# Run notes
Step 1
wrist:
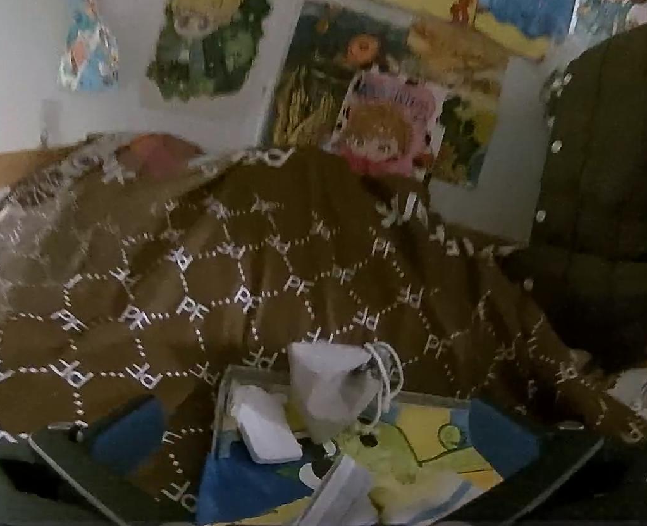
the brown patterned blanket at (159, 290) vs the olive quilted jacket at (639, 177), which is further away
the olive quilted jacket
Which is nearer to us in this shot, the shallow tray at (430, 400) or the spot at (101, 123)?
the shallow tray at (430, 400)
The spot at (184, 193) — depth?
26.8 inches
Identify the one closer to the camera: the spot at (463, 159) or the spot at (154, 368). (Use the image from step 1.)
the spot at (154, 368)
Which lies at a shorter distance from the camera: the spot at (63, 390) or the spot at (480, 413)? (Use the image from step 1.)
the spot at (480, 413)
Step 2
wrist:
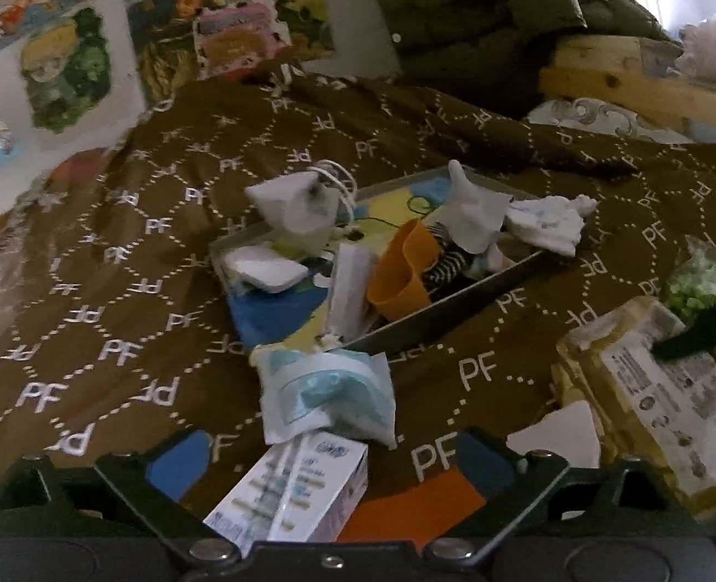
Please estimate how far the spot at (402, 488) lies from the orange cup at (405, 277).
6.9 inches
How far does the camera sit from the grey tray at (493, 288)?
13.3 inches
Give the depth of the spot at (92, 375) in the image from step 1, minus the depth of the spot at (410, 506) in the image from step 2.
6.7 inches
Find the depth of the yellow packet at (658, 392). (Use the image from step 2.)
7.4 inches
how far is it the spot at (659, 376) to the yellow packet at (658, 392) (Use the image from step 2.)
0.5 inches
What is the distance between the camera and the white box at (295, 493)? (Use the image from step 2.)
7.6 inches
